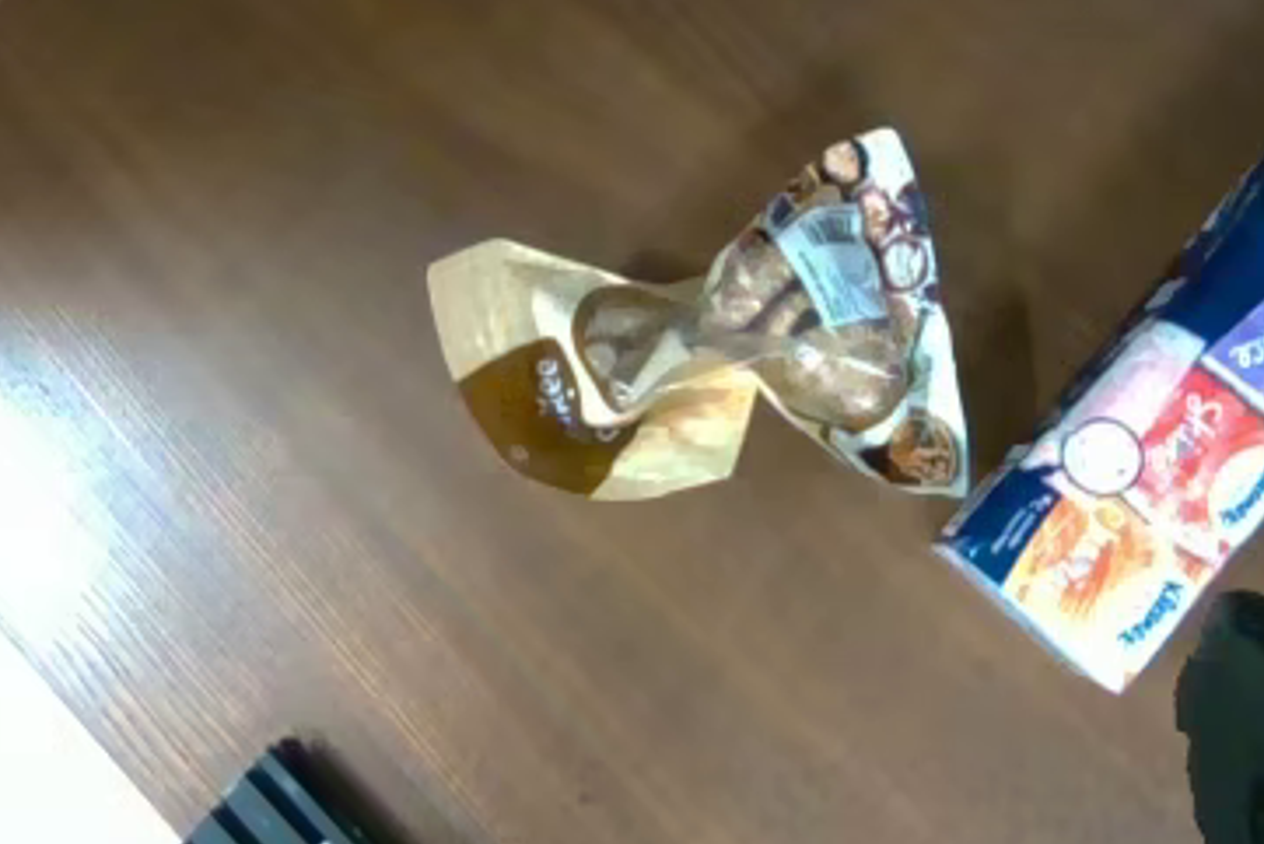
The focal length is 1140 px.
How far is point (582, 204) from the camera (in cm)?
50.3
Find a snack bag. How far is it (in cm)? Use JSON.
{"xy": [617, 369], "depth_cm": 43.8}
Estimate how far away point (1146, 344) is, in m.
0.41
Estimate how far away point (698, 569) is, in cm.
46.5
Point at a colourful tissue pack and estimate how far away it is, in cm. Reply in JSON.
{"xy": [1122, 506], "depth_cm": 39.3}
